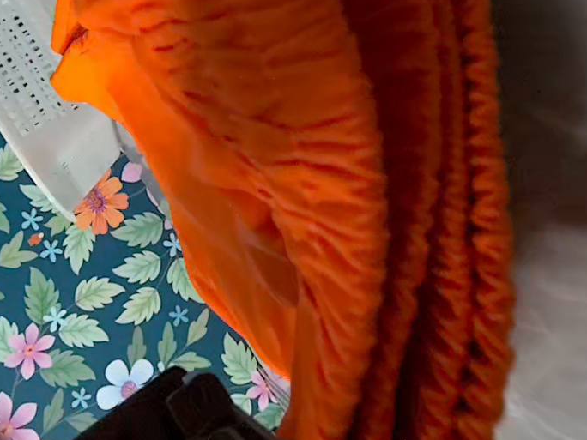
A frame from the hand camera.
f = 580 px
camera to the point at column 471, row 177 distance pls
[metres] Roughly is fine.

0.08 metres.

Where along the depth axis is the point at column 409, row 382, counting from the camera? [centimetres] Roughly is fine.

9 centimetres.

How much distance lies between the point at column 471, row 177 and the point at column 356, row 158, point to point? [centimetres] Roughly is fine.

2 centimetres.

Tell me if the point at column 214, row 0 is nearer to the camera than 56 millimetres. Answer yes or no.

No.

